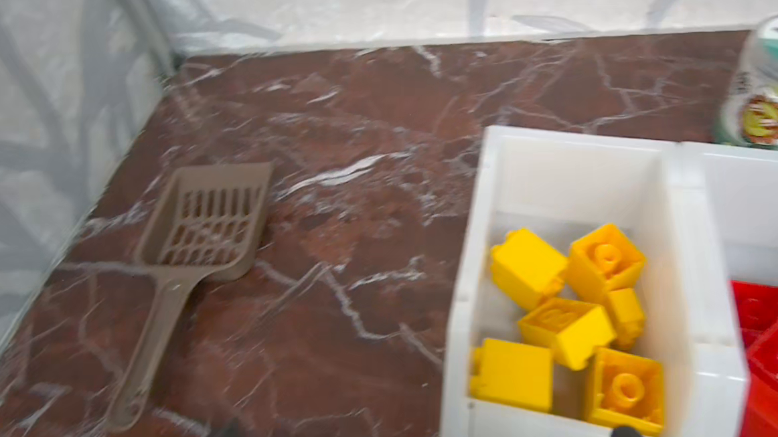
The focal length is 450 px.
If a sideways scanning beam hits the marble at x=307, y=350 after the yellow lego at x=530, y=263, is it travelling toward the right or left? Left
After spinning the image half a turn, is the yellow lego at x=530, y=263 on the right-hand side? No
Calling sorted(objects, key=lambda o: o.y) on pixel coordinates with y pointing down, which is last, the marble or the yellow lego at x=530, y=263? The marble
